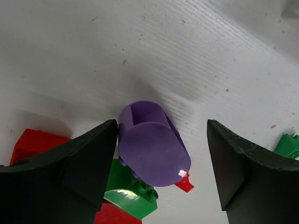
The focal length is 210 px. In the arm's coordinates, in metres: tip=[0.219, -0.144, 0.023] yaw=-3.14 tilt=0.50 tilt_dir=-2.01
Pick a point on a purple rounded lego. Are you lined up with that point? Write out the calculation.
Purple rounded lego: pixel (151, 151)
Spot straight below the gripper: (160, 123)
Error right in the image ≈ -0.011 m
Error up in the image ≈ -0.002 m
Image right, in the arm's axes = (cos(yaw), sin(yaw)) = (cos(-3.14), sin(-3.14)) = (-1.000, -0.002)
Image up, in the arm's axes = (-sin(yaw), cos(yaw)) = (0.002, -1.000)
Move = error right · image right + error up · image up = -0.011 · (-1.000, -0.002) + (-0.002) · (0.002, -1.000) = (0.011, 0.002) m
New position = tip + move = (0.219, -0.144) + (0.011, 0.002) = (0.230, -0.142) m
Distance to move = √(0.011² + 0.002²) = 0.011 m
Lined up (within 0.02 m)? 0.011 < 0.02, so yes
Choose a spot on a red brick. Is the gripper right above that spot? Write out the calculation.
Red brick: pixel (31, 142)
Spot straight below the gripper: (160, 123)
Error right in the image ≈ -0.086 m
Error up in the image ≈ -0.001 m
Image right, in the arm's axes = (cos(yaw), sin(yaw)) = (cos(-3.14), sin(-3.14)) = (-1.000, -0.002)
Image up, in the arm's axes = (-sin(yaw), cos(yaw)) = (0.002, -1.000)
Move = error right · image right + error up · image up = -0.086 · (-1.000, -0.002) + (-0.001) · (0.002, -1.000) = (0.086, 0.001) m
New position = tip + move = (0.219, -0.144) + (0.086, 0.001) = (0.305, -0.143) m
Distance to move = √(0.086² + 0.001²) = 0.086 m
Lined up (within 0.02 m)? 0.086 ≥ 0.02, so no
